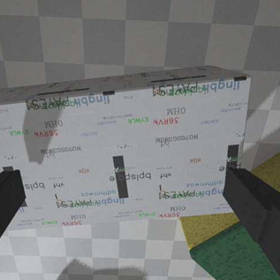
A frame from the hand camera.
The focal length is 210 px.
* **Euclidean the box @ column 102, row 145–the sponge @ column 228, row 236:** 10.9 cm
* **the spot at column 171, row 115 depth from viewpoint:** 9.8 cm
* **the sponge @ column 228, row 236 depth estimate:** 14.7 cm
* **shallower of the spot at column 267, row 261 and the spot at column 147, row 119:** the spot at column 147, row 119
